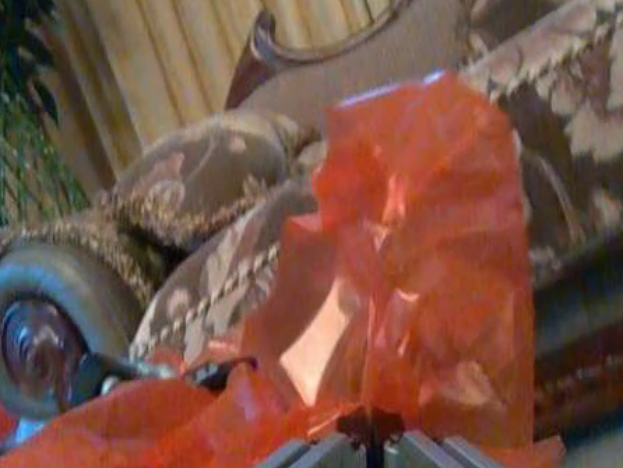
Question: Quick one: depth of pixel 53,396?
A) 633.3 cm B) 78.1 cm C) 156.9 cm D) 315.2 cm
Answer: B

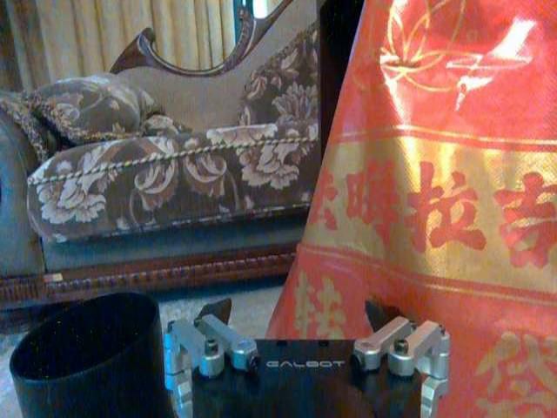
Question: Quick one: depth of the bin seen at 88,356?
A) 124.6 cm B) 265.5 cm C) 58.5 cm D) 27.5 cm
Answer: C

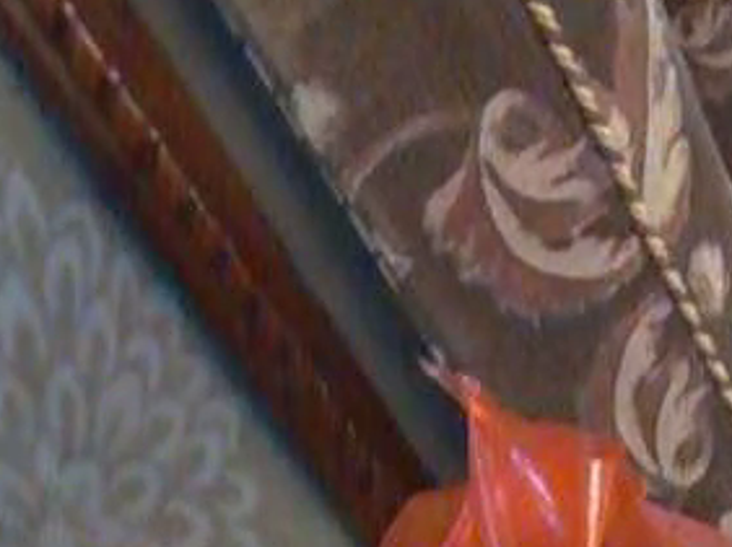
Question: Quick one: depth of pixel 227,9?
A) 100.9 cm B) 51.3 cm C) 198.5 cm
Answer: B

